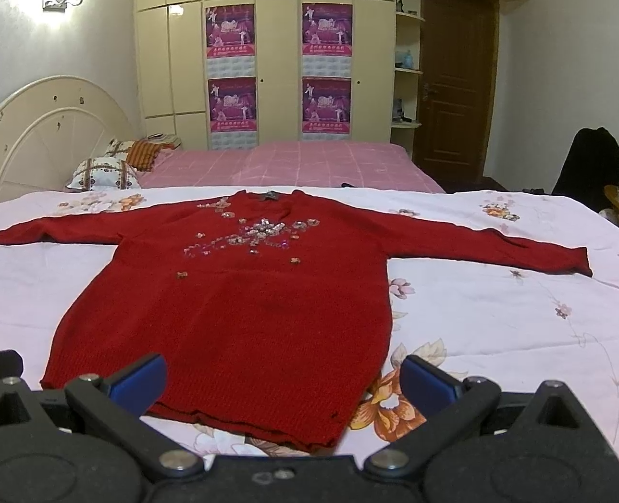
The camera sees pixel (x=484, y=348) at a depth of 15.8 inches.
Depth-wise, of pixel (x=520, y=204) and pixel (x=255, y=366), the nearer is pixel (x=255, y=366).
Pixel (x=180, y=334) lies at roughly 15.9 inches from the camera.
The camera sees pixel (x=338, y=267) at a depth of 21.5 inches.
Measured from the camera, the closer of pixel (x=11, y=117) and pixel (x=373, y=332) is pixel (x=373, y=332).
